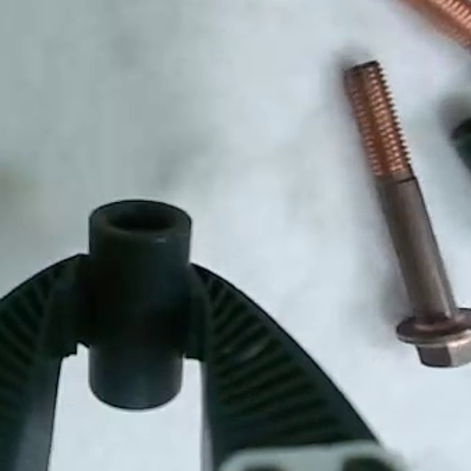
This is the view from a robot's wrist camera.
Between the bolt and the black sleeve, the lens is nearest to the black sleeve.
